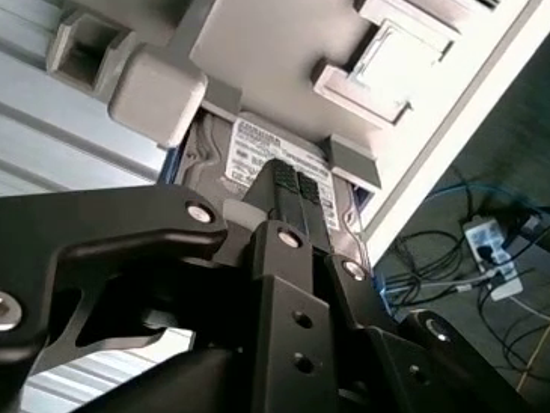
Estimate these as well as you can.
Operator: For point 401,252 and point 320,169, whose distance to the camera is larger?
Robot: Point 401,252
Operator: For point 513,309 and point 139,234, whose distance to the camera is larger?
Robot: Point 513,309
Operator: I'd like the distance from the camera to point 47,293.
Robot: Around 3.0 inches
